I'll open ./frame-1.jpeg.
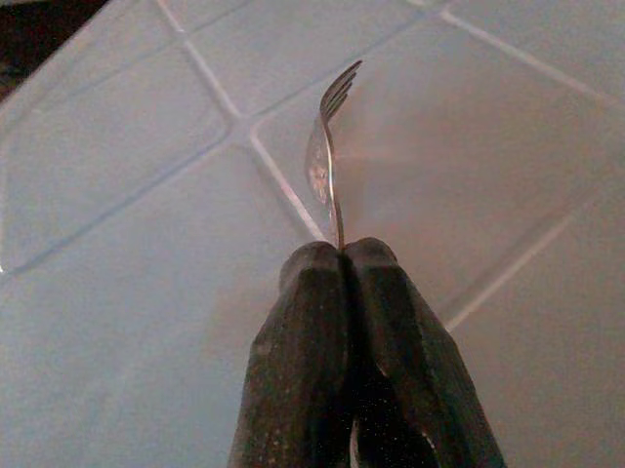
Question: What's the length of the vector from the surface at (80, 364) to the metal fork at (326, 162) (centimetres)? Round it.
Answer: 9 cm

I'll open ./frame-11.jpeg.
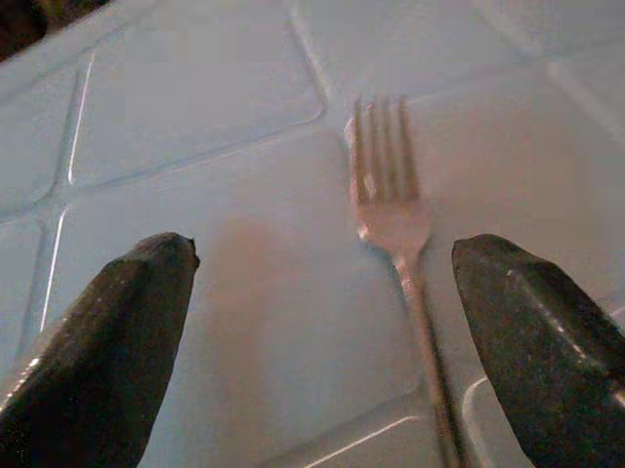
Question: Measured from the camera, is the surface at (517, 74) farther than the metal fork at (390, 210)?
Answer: Yes

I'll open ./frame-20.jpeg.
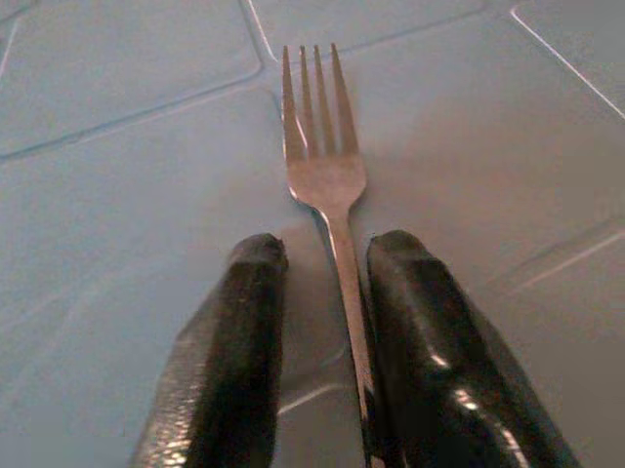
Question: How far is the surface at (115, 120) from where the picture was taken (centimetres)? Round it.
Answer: 13 cm

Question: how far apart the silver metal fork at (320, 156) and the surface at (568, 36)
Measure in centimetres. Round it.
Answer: 11 cm

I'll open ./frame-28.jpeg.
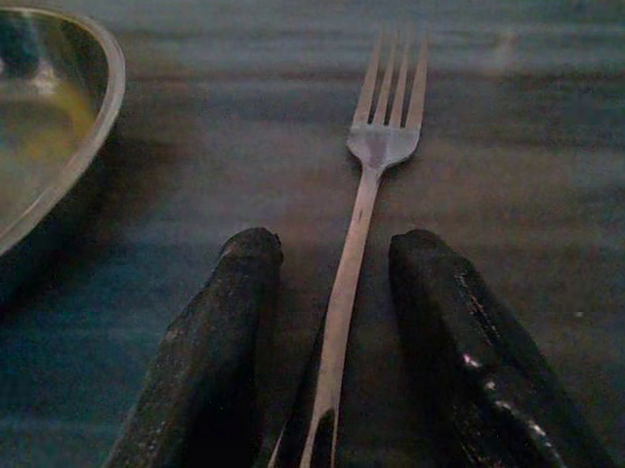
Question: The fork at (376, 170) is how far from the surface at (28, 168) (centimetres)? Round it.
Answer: 12 cm

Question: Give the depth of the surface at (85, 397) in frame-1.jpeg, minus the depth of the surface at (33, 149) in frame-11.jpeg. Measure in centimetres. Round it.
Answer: -5 cm

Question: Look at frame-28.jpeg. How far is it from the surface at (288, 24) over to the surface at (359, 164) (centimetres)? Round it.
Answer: 9 cm

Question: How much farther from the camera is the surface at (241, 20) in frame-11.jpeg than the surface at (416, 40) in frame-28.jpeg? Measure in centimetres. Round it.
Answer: 5 cm

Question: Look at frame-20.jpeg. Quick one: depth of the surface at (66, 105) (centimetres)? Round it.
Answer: 14 cm

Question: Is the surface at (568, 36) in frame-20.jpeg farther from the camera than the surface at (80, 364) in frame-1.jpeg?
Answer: Yes

